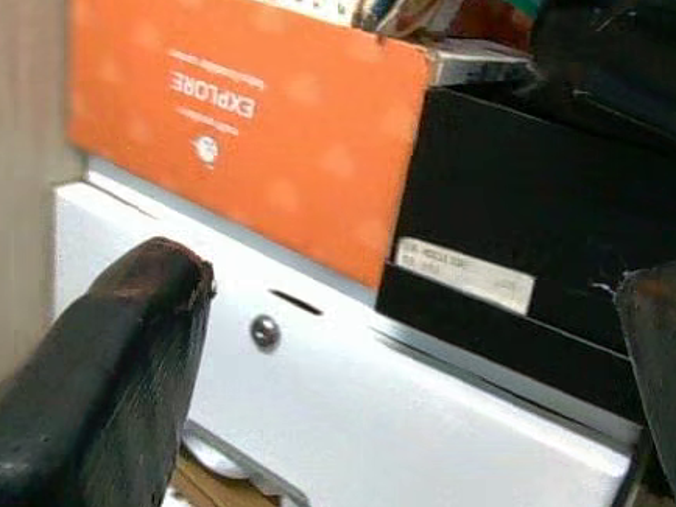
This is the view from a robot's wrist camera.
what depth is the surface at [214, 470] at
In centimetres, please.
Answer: I'd estimate 52.9 centimetres.
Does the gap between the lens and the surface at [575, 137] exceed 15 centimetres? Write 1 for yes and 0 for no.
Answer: 1
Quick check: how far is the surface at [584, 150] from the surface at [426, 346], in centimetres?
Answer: Close to 15.3 centimetres.
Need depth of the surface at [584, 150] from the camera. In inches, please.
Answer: It's 10.8 inches away.
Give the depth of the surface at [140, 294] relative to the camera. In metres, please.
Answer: Roughly 0.076 metres from the viewpoint.
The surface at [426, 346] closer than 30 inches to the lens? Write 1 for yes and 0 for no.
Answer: 1
